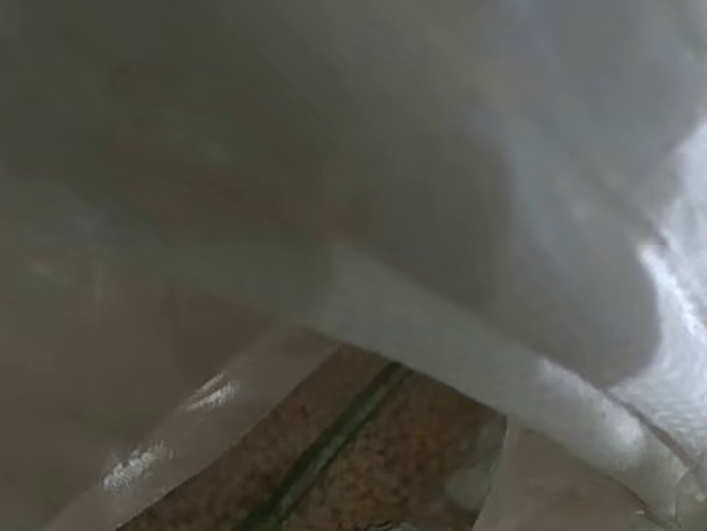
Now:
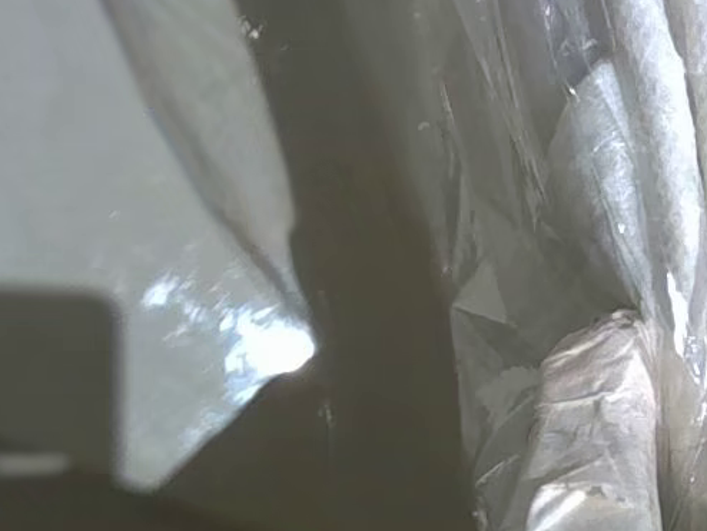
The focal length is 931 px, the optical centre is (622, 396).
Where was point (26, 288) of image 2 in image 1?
out of view
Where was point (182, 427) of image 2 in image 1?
out of view
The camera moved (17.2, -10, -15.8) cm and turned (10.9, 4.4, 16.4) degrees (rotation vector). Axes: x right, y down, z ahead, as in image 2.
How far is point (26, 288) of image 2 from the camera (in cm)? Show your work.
In image 1: out of view, so can't triangulate
Estimated depth ≈ 36.1 cm
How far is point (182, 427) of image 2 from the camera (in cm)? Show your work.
In image 1: out of view, so can't triangulate
Estimated depth ≈ 39.8 cm
